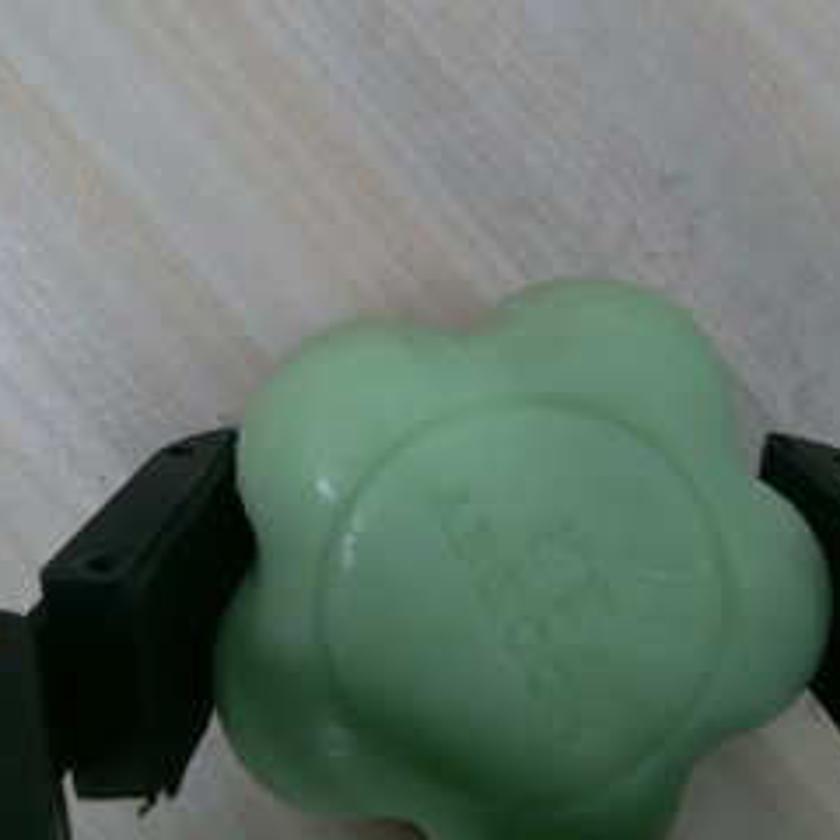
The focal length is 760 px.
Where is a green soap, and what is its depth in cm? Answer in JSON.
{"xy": [526, 614], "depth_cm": 7.2}
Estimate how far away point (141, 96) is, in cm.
10.4
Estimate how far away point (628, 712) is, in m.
0.072
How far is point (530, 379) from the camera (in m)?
0.062
